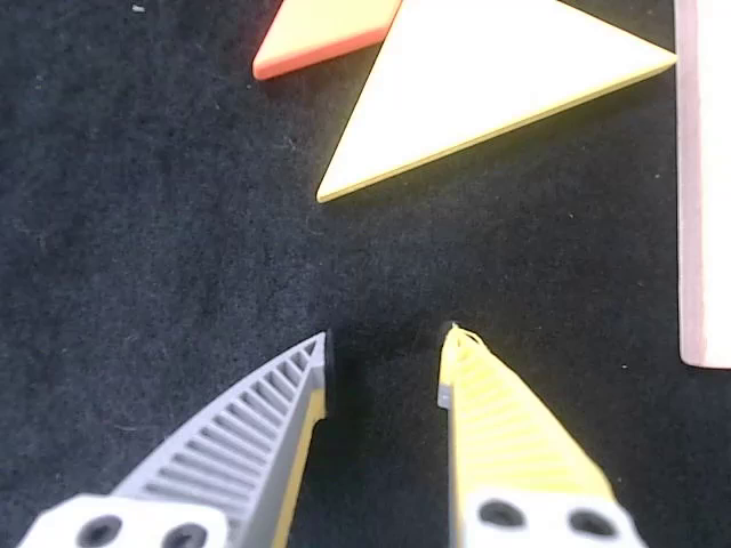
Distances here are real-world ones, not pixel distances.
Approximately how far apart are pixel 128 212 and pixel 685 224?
138 millimetres

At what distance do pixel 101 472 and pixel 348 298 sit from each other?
0.239 ft

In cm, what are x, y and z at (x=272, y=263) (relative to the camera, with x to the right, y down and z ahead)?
(-2.0, -0.1, 12.9)

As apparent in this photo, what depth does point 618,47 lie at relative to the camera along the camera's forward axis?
0.412 ft

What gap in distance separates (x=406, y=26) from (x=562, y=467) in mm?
100

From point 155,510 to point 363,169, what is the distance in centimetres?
8.3

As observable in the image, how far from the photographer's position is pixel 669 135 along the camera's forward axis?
13.2 cm

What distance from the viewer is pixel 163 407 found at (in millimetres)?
126

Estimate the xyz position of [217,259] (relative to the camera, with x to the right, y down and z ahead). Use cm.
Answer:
(-3.4, -0.2, 12.8)

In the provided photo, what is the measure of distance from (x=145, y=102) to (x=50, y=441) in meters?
0.09

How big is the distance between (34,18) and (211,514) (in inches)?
4.99

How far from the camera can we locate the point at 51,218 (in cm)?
12.7

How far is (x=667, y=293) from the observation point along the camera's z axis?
13.1 cm

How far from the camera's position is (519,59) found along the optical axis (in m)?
0.12

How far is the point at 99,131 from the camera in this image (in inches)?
5.04

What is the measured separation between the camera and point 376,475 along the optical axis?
0.420ft

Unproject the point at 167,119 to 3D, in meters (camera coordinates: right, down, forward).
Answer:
(-0.046, -0.037, 0.129)

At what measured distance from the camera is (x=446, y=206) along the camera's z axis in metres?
0.13
